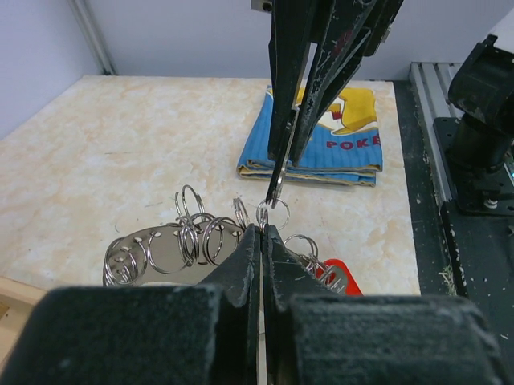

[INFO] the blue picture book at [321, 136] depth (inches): 18.8
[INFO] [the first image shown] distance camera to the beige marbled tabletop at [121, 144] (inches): 21.0
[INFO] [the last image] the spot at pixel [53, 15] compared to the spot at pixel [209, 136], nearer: spot at pixel [209, 136]
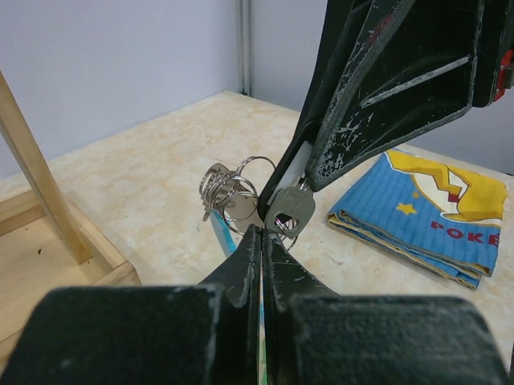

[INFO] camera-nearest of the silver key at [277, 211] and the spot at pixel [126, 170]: silver key at [277, 211]
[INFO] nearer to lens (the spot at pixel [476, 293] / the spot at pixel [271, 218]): spot at pixel [271, 218]
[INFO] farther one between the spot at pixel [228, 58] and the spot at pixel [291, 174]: spot at pixel [228, 58]
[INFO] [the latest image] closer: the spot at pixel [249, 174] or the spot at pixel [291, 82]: spot at pixel [249, 174]
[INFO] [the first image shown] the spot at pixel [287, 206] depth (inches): 15.8
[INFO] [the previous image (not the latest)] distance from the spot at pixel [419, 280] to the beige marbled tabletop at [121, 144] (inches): 19.2
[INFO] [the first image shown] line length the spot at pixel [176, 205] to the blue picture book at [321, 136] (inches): 9.3
